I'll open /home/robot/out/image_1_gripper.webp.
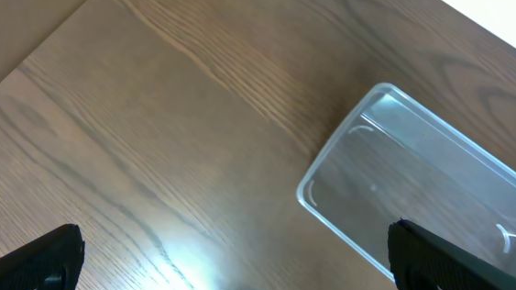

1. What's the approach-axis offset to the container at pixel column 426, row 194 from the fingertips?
0.277 m
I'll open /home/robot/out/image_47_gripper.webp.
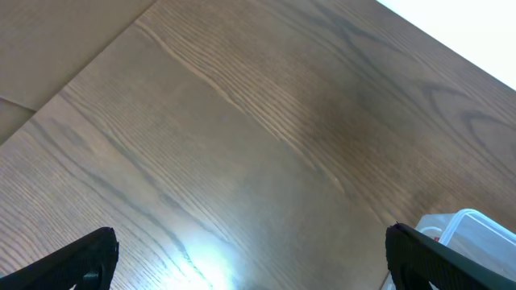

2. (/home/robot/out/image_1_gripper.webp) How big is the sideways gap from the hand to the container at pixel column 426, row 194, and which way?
0.266 m right
